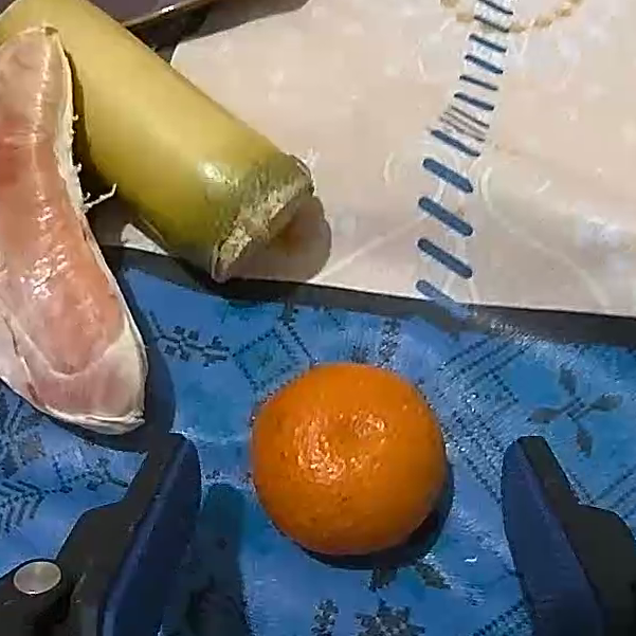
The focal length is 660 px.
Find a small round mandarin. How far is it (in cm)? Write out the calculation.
Location: (350, 457)
Edge pixels: (250, 460), (447, 460)
Size in pixels = 447 - 250 = 197 px
Physical size ≈ 3.6 cm
Depth = focal length * physical size / size in pixels = 660 * 3.6 / 197 = 12.1 cm
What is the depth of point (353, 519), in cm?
11.1
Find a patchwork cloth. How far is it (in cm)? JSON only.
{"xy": [578, 37], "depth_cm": 19.8}
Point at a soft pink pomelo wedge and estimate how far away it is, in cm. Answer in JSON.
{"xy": [38, 238], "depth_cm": 14.1}
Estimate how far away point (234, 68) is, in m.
0.201
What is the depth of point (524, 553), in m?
0.099
